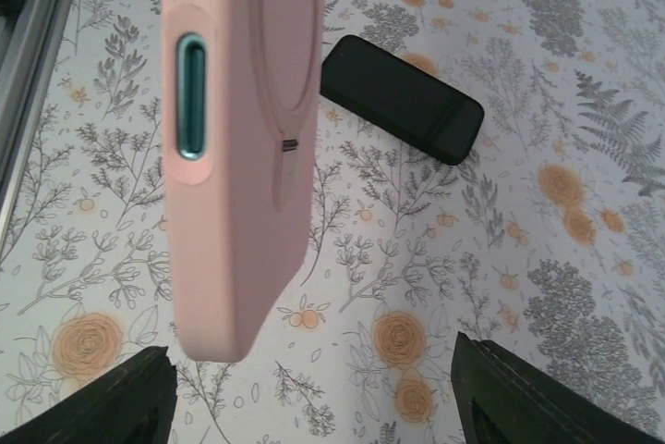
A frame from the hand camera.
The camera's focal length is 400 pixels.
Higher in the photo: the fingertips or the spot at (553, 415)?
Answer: The fingertips.
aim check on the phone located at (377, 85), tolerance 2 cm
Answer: No.
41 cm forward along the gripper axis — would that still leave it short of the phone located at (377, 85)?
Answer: No.
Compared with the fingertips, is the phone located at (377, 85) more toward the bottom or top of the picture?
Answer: Top.
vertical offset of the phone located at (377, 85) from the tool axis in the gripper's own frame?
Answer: 3.3 cm up.
